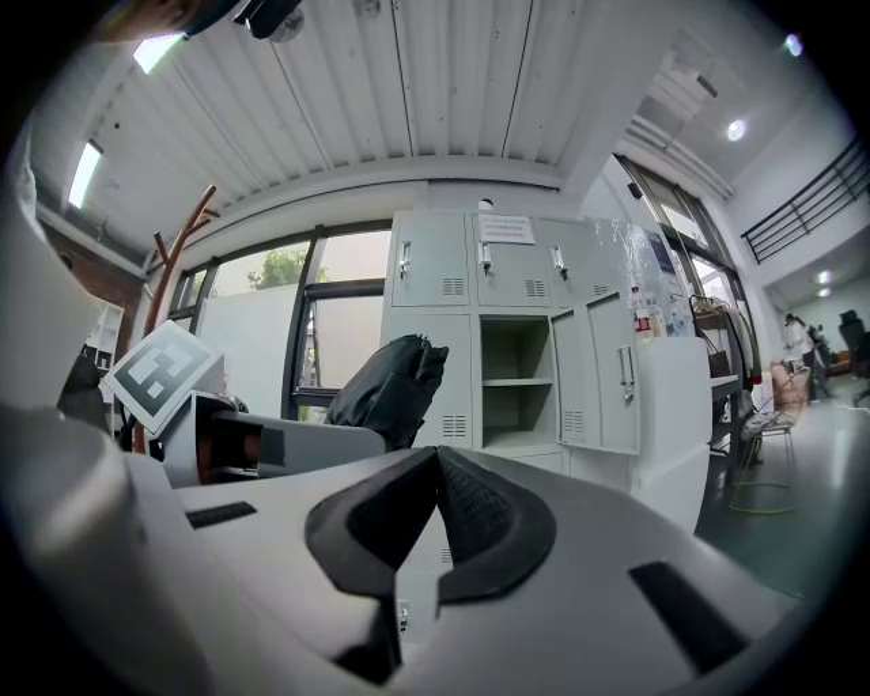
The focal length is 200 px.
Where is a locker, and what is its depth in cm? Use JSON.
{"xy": [430, 273], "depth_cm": 69.4}
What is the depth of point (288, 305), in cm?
150.9
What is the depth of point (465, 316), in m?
0.656
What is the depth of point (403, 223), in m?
0.750
